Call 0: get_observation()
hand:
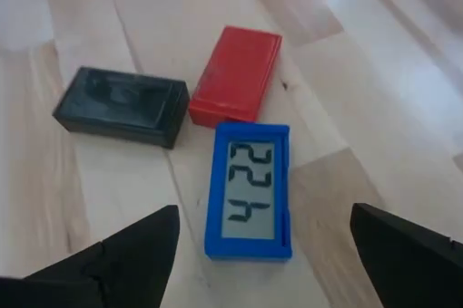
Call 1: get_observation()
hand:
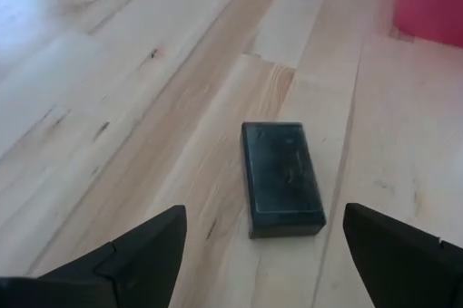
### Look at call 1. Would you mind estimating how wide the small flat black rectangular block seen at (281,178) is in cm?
The small flat black rectangular block seen at (281,178) is roughly 3.4 centimetres across.

